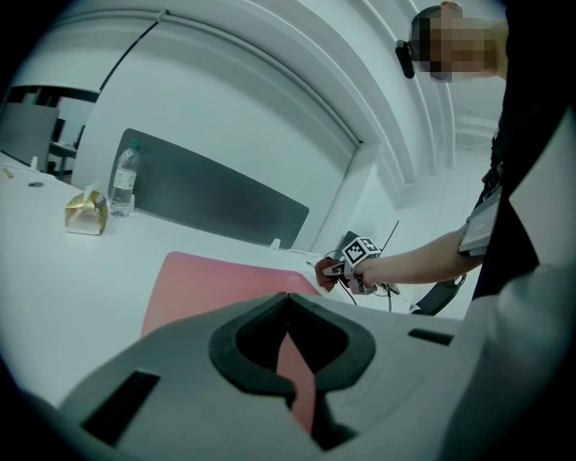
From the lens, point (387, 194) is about 1.303 metres away.
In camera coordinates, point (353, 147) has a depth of 1.059 metres.
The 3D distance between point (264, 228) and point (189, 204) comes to 0.306 metres.
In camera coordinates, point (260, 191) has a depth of 0.511 metres.
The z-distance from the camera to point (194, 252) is 0.321 metres.
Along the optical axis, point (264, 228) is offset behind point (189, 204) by 0.184 metres.
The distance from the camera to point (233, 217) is 0.497 metres.
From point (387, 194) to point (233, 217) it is 1.582 metres.
